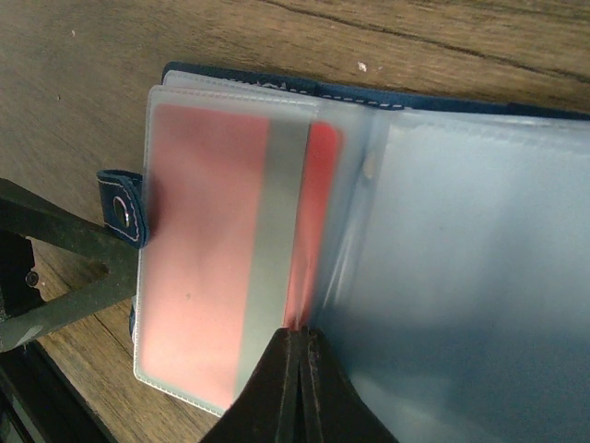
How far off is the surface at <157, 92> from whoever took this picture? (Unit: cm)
About 9.8 cm
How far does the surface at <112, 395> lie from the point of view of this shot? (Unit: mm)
About 155 mm
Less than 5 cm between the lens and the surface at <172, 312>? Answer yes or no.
No
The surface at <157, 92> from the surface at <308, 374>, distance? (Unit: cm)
About 8.1 cm
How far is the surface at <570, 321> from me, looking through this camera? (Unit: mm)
About 68 mm
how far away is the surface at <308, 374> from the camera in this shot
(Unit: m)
About 0.071 m
